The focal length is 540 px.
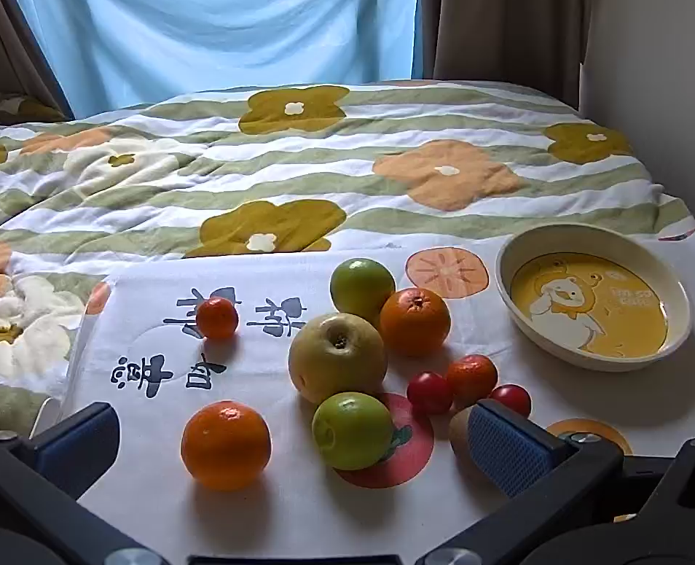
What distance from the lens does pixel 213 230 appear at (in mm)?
948

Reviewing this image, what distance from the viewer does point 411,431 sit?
1.282ft

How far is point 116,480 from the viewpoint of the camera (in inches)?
13.85

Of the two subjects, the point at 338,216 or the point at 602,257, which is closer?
the point at 602,257

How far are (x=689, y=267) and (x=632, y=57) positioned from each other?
39.68 inches

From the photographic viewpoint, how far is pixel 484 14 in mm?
1477

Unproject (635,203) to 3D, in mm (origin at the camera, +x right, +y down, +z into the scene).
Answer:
(563, -150, 944)

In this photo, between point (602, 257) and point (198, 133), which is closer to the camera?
point (602, 257)

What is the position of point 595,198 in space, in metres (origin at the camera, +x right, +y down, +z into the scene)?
(0.491, -0.162, 0.984)

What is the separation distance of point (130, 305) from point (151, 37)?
1387 millimetres

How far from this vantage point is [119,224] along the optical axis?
3.217 feet

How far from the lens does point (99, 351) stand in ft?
1.479

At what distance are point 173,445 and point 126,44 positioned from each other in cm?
158.1

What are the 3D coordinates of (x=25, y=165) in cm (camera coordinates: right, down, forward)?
(-75.7, -28.1, 110.8)

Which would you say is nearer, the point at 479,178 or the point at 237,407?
the point at 237,407

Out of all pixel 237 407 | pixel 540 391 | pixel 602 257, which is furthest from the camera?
pixel 602 257

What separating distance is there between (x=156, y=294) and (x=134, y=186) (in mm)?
649

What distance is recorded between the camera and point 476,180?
1051mm

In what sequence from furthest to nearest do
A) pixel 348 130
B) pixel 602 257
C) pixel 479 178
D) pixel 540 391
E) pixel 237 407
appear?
pixel 348 130 → pixel 479 178 → pixel 602 257 → pixel 540 391 → pixel 237 407

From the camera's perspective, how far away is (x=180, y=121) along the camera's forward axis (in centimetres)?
130.7

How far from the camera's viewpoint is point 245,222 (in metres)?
0.957

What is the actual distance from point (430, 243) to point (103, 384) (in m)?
0.597

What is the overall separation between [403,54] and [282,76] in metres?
0.416
